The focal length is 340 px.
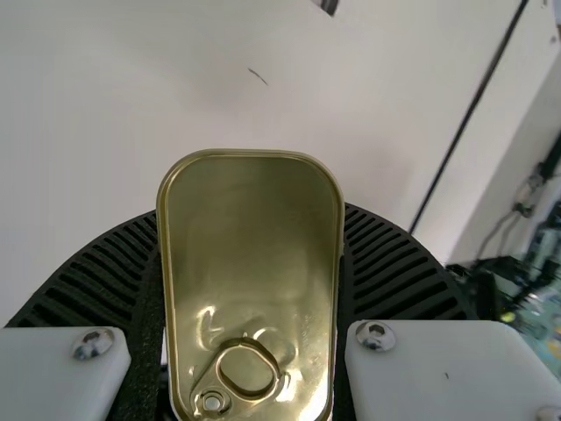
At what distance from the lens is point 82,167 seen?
22.0 centimetres

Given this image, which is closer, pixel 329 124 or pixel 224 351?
pixel 224 351

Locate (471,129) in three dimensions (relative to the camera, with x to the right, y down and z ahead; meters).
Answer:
(0.348, -0.138, 0.620)

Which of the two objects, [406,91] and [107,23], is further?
[406,91]

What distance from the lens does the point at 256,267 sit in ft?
0.359

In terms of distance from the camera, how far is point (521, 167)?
866 millimetres

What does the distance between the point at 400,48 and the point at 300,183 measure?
0.355 metres

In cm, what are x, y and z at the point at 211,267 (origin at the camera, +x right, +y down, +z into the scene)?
(-2.2, 1.9, 10.7)

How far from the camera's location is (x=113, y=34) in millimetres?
199

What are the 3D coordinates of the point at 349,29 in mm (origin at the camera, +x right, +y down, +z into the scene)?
(65, -167, 323)

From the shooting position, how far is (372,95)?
39.0cm

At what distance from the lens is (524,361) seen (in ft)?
0.201

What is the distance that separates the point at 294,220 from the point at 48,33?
0.175 m

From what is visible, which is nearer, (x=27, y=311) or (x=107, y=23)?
(x=27, y=311)

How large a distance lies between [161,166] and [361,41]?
23.3cm

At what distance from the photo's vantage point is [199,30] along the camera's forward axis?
23.2 cm

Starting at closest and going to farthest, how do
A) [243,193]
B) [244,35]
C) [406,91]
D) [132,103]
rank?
[243,193] < [132,103] < [244,35] < [406,91]

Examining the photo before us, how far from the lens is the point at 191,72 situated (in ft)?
0.789

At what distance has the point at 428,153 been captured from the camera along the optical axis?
55.4 centimetres

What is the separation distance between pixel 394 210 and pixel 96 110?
46.9cm

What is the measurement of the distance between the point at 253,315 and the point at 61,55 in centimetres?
18.1

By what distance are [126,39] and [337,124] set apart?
22.8cm

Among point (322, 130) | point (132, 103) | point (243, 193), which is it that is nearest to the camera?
point (243, 193)
